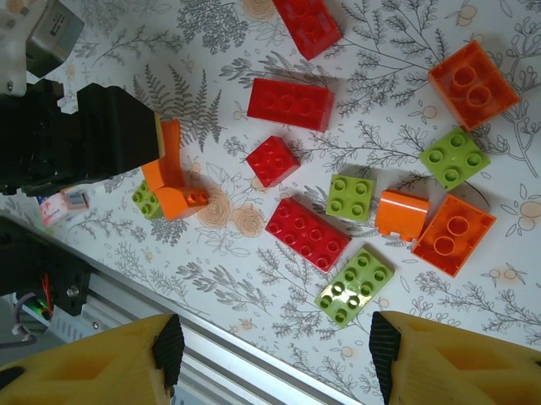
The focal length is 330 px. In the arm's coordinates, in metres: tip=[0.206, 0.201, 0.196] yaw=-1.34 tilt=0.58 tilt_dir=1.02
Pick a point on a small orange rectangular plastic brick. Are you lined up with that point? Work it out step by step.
Small orange rectangular plastic brick: pixel (459, 225)
Where the gripper would land: (371, 237)
Offset right in the image: about 0.059 m
Offset up in the image: about 0.013 m
Image right, in the arm's axes = (cos(yaw), sin(yaw)) = (cos(-1.34), sin(-1.34)) = (0.229, -0.973)
Image up, in the arm's axes = (-sin(yaw), cos(yaw)) = (0.973, 0.229)
Move = offset right * image right + offset up * image up = 0.059 * (0.229, -0.973) + 0.013 * (0.973, 0.229) = (0.026, -0.054) m
Goal = tip + move = (0.206, 0.201) + (0.026, -0.054) = (0.232, 0.147) m
Length of the move = sqrt(0.026^2 + (-0.054)^2) = 0.060 m
Lined up (within 0.02 m)? 0.060 >= 0.02, so no
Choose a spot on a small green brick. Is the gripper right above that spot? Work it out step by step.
Small green brick: pixel (453, 159)
Where the gripper would land: (371, 237)
Offset right in the image: about 0.056 m
Offset up in the image: about 0.057 m
Image right, in the arm's axes = (cos(yaw), sin(yaw)) = (cos(-1.34), sin(-1.34)) = (0.229, -0.973)
Image up, in the arm's axes = (-sin(yaw), cos(yaw)) = (0.973, 0.229)
Move = offset right * image right + offset up * image up = 0.056 * (0.229, -0.973) + 0.057 * (0.973, 0.229) = (0.068, -0.041) m
Goal = tip + move = (0.206, 0.201) + (0.068, -0.041) = (0.274, 0.160) m
Length of the move = sqrt(0.068^2 + (-0.041)^2) = 0.079 m
Lined up (within 0.02 m)? 0.079 >= 0.02, so no
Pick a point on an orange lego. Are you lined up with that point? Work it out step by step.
Orange lego: pixel (468, 82)
Where the gripper would land: (371, 237)
Offset right in the image: about 0.065 m
Offset up in the image: about 0.106 m
Image right, in the arm's axes = (cos(yaw), sin(yaw)) = (cos(-1.34), sin(-1.34)) = (0.229, -0.973)
Image up, in the arm's axes = (-sin(yaw), cos(yaw)) = (0.973, 0.229)
Move = offset right * image right + offset up * image up = 0.065 * (0.229, -0.973) + 0.106 * (0.973, 0.229) = (0.118, -0.039) m
Goal = tip + move = (0.206, 0.201) + (0.118, -0.039) = (0.324, 0.162) m
Length of the move = sqrt(0.118^2 + (-0.039)^2) = 0.124 m
Lined up (within 0.02 m)? 0.124 >= 0.02, so no
